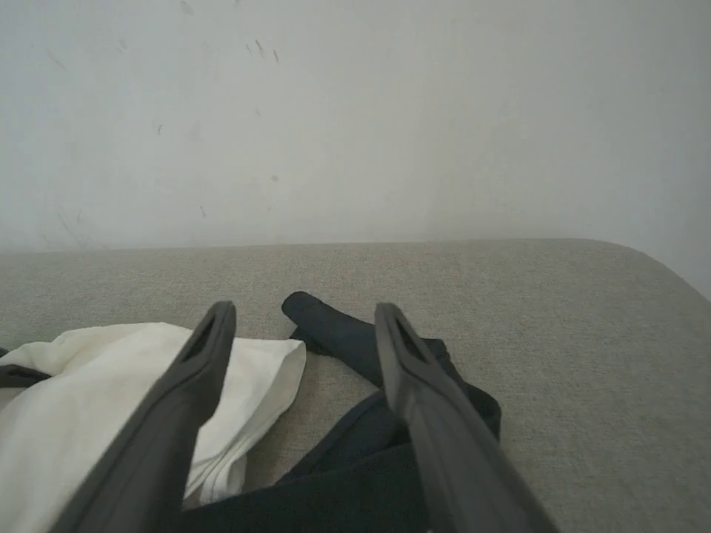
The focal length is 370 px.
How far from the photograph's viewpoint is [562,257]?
1.317 feet

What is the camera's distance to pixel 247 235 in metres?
0.565

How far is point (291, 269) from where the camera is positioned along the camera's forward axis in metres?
0.381

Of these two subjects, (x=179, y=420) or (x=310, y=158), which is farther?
(x=310, y=158)

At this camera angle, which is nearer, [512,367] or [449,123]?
[512,367]

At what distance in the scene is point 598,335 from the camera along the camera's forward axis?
30.0 cm

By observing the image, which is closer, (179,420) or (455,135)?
(179,420)

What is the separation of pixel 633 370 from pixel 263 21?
47.4cm

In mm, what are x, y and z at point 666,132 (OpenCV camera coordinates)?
(365, -159, 466)

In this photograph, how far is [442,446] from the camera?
2.73 inches

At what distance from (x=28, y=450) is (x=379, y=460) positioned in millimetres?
182

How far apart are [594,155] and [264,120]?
41.5 cm

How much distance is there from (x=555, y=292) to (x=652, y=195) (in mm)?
290

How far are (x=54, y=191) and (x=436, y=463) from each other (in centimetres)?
69.6

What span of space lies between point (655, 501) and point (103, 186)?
0.680 m

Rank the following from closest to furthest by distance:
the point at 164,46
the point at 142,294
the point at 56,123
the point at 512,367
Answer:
1. the point at 512,367
2. the point at 142,294
3. the point at 164,46
4. the point at 56,123

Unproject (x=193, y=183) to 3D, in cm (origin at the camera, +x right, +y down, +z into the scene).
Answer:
(-24.0, -12.2, 51.6)

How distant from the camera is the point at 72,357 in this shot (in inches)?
8.90

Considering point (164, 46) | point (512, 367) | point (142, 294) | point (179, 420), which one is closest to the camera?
point (179, 420)

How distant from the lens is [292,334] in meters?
0.284

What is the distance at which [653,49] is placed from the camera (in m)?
0.414

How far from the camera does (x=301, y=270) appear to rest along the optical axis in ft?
1.239

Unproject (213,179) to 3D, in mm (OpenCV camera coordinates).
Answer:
(-207, -127, 511)
